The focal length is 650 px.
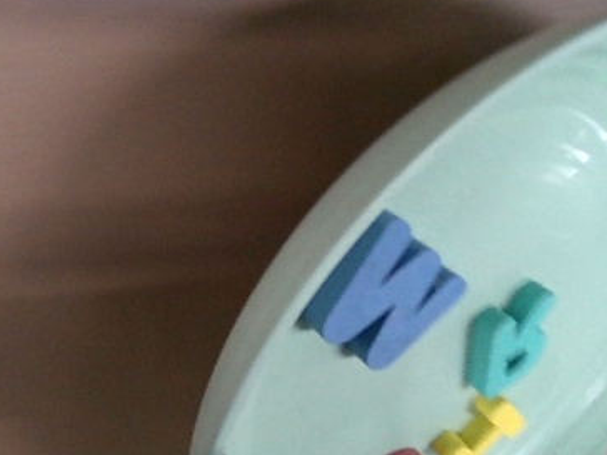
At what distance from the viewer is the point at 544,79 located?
0.524 feet

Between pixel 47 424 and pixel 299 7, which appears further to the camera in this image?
pixel 47 424

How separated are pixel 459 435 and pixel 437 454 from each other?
0.40 inches

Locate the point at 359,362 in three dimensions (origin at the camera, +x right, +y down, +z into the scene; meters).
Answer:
(0.016, 0.039, 0.184)

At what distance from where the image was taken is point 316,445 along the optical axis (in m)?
0.186

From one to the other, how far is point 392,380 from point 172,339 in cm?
6.8

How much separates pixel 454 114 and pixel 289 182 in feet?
0.217

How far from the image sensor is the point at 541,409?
0.237 meters

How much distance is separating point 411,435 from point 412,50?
120 millimetres

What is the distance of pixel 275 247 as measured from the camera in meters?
0.191

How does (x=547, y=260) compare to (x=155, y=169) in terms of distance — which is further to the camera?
(x=547, y=260)

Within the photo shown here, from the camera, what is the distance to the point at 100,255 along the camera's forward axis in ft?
0.568

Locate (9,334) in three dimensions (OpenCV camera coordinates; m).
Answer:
(-0.083, 0.030, 0.174)

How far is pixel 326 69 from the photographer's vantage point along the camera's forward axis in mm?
172

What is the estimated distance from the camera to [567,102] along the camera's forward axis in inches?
6.66

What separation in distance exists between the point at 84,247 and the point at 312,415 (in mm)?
79

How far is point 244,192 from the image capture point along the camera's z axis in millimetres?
180

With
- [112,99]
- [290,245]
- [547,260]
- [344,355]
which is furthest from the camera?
[547,260]

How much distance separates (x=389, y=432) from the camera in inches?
8.05

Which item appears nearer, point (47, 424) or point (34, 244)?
point (34, 244)

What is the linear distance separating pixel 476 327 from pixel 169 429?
0.105 metres

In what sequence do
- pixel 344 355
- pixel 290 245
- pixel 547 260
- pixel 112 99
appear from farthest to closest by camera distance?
pixel 547 260, pixel 344 355, pixel 112 99, pixel 290 245

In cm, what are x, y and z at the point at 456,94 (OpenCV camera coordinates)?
(3.0, -2.6, 13.3)
